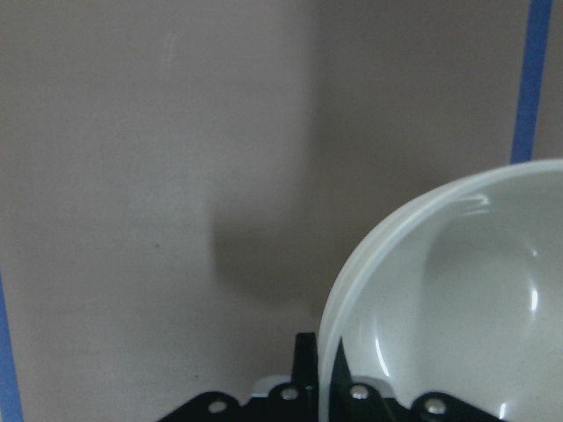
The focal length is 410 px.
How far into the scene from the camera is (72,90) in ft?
0.55

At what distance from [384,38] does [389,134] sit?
0.132 ft

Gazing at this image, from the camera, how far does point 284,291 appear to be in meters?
0.19

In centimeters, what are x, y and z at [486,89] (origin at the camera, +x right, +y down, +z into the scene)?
(8.9, -5.4, 17.9)

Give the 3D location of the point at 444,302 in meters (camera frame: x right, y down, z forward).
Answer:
(0.076, 0.043, 0.193)

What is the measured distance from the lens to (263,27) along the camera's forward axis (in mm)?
167

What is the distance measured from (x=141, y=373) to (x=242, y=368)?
4.8cm

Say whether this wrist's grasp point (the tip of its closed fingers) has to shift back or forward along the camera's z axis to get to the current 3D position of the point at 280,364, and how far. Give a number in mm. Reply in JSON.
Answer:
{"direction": "forward", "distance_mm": 39}

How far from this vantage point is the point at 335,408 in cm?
11.2

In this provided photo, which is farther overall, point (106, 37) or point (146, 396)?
point (146, 396)

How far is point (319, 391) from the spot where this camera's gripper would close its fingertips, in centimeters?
3.7

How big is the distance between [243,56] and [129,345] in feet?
0.46

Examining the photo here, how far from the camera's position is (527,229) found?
0.18 metres

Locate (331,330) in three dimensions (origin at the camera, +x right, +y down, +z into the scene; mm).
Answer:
(16, 40, 138)

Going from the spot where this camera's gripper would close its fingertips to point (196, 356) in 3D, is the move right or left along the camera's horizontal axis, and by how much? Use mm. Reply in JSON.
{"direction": "left", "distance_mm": 54}

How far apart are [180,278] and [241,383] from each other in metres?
0.06

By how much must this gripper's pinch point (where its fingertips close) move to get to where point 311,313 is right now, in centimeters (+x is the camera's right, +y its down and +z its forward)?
(0.1, -0.9, 3.5)

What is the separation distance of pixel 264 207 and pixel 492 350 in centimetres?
12.8

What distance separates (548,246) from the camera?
0.18m

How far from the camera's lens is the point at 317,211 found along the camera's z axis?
18.5 cm

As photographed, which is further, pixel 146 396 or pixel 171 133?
pixel 146 396

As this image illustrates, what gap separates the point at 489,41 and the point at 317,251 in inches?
4.64

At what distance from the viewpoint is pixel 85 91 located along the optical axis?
0.17 metres

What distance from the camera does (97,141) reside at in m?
0.17
